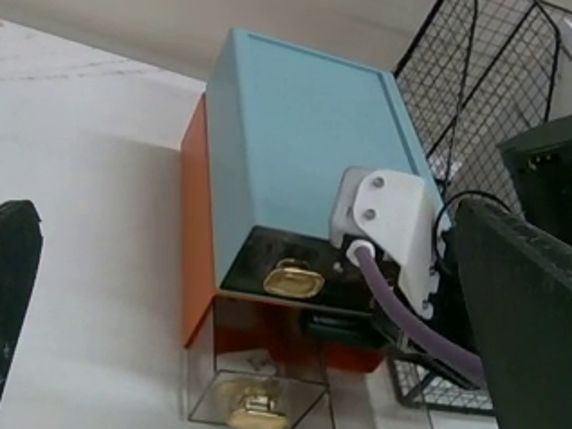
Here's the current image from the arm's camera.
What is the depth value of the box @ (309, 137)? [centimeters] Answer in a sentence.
Measured from the camera, the box @ (309, 137) is 53.2 centimeters away.
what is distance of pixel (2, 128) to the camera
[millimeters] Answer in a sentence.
Pixel (2, 128) appears at a camera distance of 614 millimeters.
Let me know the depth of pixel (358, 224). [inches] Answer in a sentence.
Looking through the camera, pixel (358, 224) is about 14.6 inches away.
